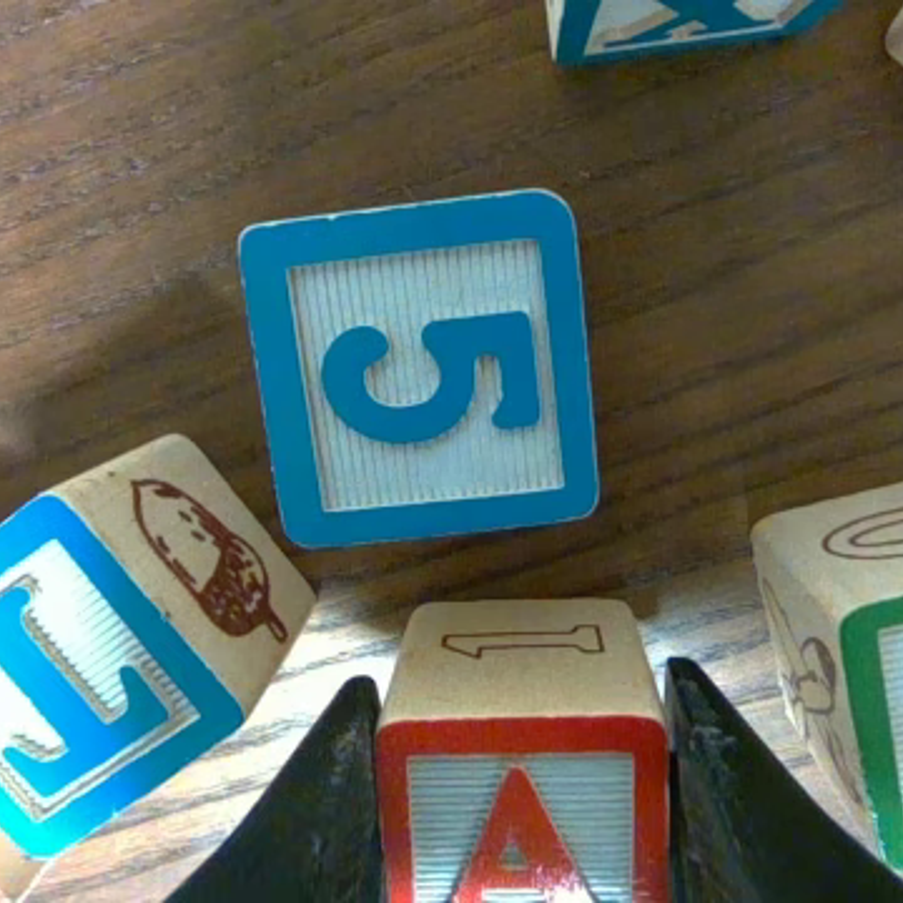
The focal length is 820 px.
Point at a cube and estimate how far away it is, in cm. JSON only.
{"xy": [520, 723], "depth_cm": 7.9}
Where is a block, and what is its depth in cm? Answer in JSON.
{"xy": [415, 302], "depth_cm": 7.2}
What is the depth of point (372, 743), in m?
0.080
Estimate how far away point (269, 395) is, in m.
0.073
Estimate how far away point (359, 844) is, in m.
0.077
